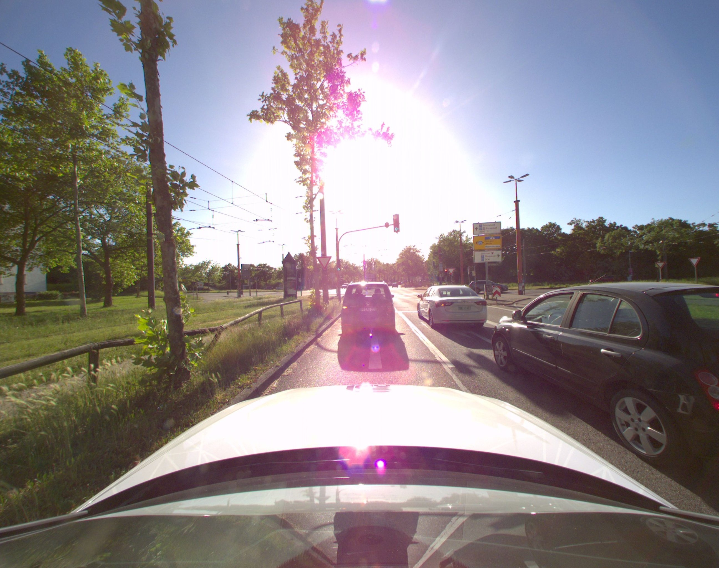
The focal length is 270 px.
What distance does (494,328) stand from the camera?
4.96 metres

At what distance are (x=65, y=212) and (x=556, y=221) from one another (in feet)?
275

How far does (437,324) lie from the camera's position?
907 centimetres

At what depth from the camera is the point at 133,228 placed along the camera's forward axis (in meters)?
24.9

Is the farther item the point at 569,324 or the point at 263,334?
the point at 263,334

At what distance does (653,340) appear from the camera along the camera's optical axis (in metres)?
2.31

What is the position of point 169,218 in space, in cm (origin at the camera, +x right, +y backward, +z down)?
(-264, -364, -86)

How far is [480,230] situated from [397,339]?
705 inches

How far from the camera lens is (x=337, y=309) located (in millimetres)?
14106

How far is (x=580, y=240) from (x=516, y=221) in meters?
49.5

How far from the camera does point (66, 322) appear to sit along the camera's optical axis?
1253 centimetres

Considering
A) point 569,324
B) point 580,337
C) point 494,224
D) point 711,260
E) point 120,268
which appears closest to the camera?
point 580,337

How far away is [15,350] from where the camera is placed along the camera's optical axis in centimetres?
638

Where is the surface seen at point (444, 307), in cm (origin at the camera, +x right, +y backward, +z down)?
(254, -860, 81)

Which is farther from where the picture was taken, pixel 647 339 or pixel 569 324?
pixel 569 324

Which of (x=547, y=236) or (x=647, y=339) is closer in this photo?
(x=647, y=339)

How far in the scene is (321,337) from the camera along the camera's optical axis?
7.72 m

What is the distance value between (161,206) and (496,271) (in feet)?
255

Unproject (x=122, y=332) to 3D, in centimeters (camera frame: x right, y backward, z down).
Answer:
(-774, -860, 158)

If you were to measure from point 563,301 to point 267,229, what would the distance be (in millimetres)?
22199

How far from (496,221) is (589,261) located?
5206 cm

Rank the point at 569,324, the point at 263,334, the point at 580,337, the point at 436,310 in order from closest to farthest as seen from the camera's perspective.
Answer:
the point at 580,337
the point at 569,324
the point at 263,334
the point at 436,310

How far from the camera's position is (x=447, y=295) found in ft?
28.9
